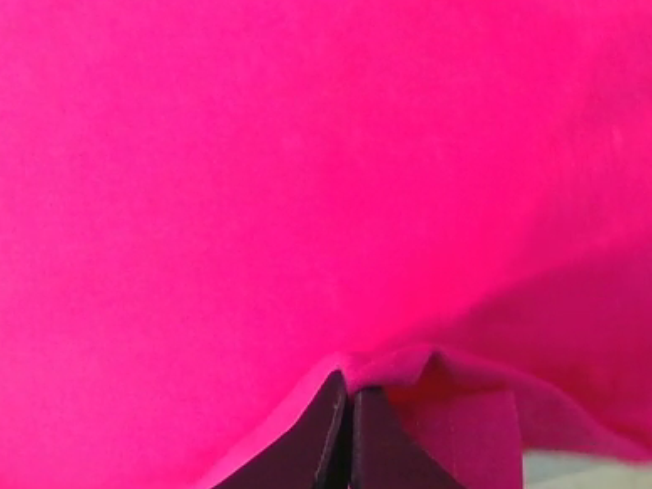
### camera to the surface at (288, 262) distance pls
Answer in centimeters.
26.4

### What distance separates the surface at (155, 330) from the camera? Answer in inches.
12.2

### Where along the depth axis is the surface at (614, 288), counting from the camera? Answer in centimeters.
19.7

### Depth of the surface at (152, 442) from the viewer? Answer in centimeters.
32.7

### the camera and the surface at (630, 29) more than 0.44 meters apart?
no

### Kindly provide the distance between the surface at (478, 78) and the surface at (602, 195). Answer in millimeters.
55

